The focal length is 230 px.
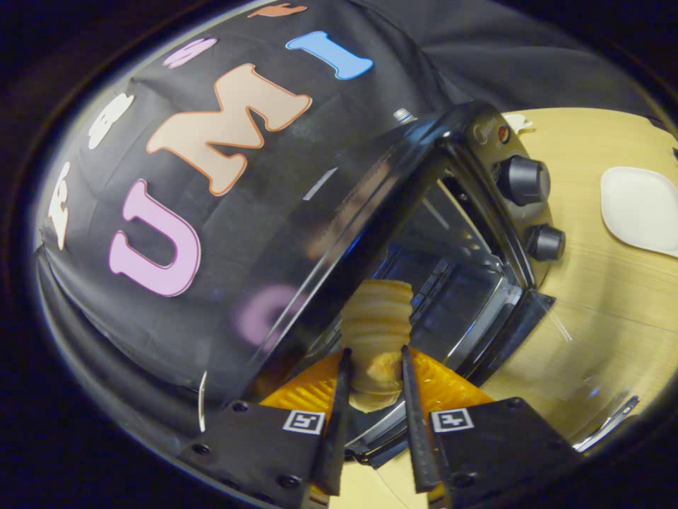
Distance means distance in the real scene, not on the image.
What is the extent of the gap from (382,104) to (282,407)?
746mm

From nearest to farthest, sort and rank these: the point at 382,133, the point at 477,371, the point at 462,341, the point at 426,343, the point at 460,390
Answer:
the point at 460,390
the point at 477,371
the point at 462,341
the point at 426,343
the point at 382,133

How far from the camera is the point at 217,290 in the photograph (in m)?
0.53

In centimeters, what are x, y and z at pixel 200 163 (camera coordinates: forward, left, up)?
(43.1, 33.7, 24.2)

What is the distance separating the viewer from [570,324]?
0.11m

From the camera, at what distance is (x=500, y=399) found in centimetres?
11.5

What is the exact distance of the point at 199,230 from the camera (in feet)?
1.58

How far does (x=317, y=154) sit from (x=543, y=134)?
20.07 inches

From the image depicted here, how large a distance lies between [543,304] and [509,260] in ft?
0.22

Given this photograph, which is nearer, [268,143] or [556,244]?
[556,244]

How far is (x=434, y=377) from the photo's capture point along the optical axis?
8.7 cm

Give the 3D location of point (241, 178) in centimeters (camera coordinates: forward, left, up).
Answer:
(48.1, 23.4, 20.1)

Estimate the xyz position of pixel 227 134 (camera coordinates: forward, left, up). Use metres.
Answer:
(0.430, 0.278, 0.320)

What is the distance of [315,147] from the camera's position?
51.6 cm

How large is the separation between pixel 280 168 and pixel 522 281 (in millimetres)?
531

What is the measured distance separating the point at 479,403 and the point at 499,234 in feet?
0.36

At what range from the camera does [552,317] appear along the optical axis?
0.12 metres

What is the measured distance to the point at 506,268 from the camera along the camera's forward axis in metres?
0.14

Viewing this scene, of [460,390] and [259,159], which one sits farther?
[259,159]

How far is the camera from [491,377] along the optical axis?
13.6 centimetres

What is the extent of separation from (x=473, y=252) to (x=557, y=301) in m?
0.10

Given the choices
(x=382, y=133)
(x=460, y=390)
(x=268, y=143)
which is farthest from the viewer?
(x=382, y=133)
